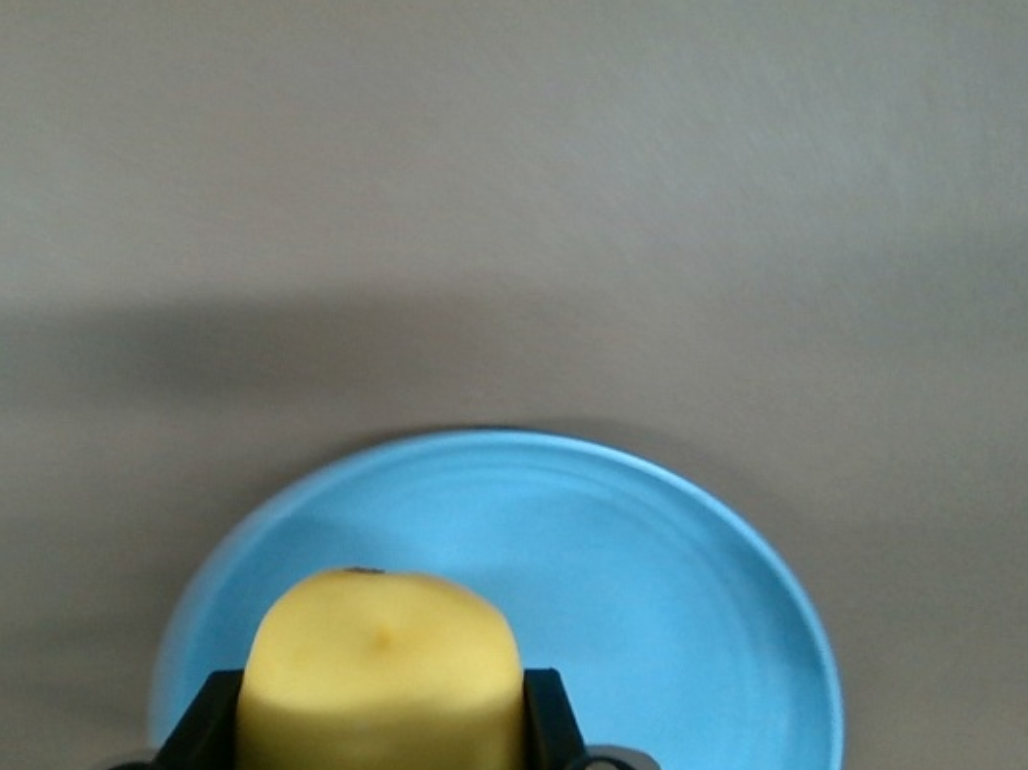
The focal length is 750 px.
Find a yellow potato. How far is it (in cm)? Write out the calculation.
Location: (380, 709)
Opposite edges: (237, 730), (520, 730)
Size in the image = 520 − 237 = 283 px
Real size ≈ 5.1 cm
Distance = focal length × real size ÷ size in the image = 750 × 5.1 ÷ 283 = 13.5 cm
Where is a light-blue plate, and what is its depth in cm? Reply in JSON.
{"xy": [632, 584], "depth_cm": 20.4}
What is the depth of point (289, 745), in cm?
12.6
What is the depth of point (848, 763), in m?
0.227
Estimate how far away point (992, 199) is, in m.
0.189
